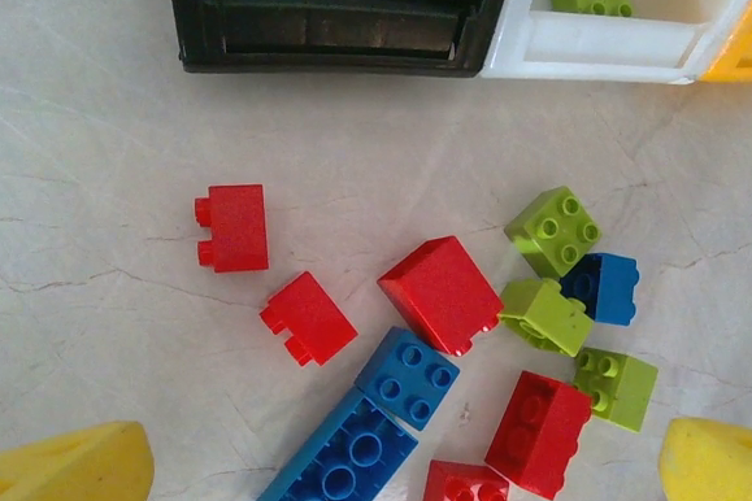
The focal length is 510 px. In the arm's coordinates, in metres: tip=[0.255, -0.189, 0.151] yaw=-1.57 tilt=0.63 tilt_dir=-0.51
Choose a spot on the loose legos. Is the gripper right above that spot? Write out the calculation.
Loose legos: at (442, 292)
Spot straight below the gripper: (298, 364)
Gap right in the picture ≈ 0.053 m
Gap up in the picture ≈ 0.030 m
Picture right, in the arm's axes = (cos(yaw), sin(yaw)) = (cos(-1.57), sin(-1.57)) = (0.001, -1.000)
Picture up, in the arm's axes = (-sin(yaw), cos(yaw)) = (1.000, 0.001)
Move = gap right × picture right + gap up × picture up = 0.053 × (0.001, -1.000) + 0.030 × (1.000, 0.001) = (0.030, -0.053) m
Goal = tip + move = (0.255, -0.189) + (0.030, -0.053) = (0.285, -0.242) m
Distance to move = √(0.030² + (-0.053)²) = 0.061 m
Lined up (within 0.02 m)? 0.061 ≥ 0.02, so no
